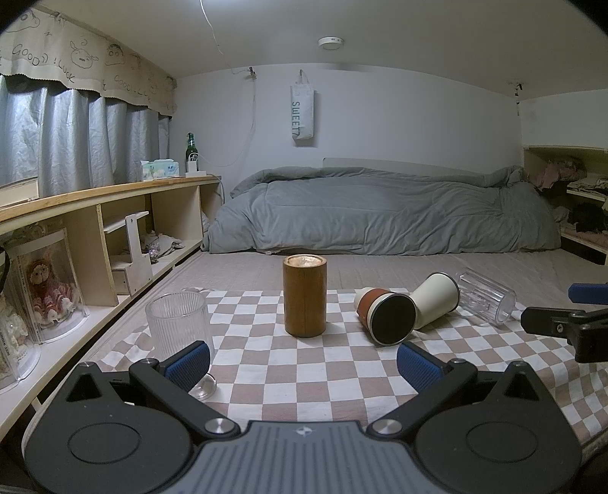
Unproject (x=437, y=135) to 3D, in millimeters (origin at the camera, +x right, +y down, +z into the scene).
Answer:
(794, -844, 1403)

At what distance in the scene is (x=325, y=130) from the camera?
55.37 inches

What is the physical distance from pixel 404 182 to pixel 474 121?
73.5 cm

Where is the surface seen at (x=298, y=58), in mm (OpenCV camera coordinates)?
(-29, -1173, 1191)

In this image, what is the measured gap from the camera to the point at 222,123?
137.4 cm

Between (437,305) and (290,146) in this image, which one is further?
(290,146)

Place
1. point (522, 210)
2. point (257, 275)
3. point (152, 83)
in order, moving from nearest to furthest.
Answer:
1. point (257, 275)
2. point (152, 83)
3. point (522, 210)

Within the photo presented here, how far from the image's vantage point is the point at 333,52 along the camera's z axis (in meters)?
1.118

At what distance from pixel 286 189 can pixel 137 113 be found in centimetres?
85.0

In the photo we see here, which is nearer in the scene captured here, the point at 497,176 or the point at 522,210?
the point at 522,210

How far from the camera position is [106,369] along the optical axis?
36.2 centimetres

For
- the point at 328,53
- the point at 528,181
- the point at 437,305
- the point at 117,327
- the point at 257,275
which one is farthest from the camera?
the point at 528,181

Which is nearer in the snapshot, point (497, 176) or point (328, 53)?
point (328, 53)

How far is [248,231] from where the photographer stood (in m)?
1.144

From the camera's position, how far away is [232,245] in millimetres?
1137

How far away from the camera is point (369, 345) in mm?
427

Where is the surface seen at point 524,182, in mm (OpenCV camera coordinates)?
(1426, -612, 1353)

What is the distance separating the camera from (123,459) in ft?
0.135

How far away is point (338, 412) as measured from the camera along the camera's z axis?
30.1cm

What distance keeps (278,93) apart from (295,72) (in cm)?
16.5

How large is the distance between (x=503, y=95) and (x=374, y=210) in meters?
1.409

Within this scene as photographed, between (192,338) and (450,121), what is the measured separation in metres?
1.793

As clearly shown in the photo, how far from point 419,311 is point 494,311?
0.161 metres
